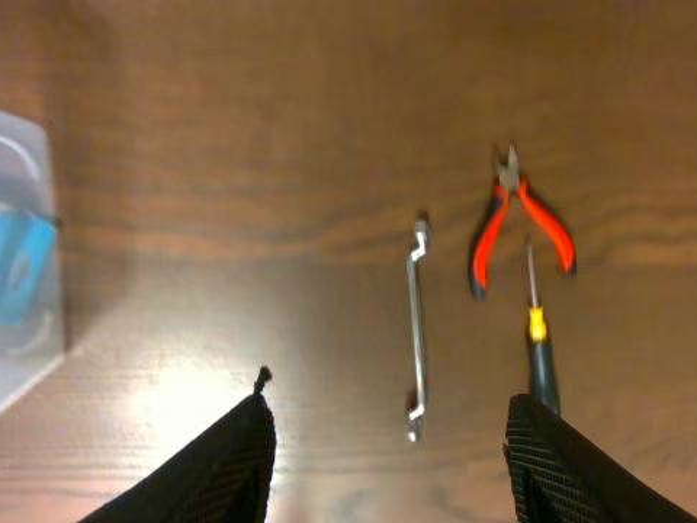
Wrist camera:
the spot at [352, 343] z distance from camera (mm) = 349
measured depth of the spot at [108, 408] (mm) = 350
the spot at [50, 89] depth (mm) = 316
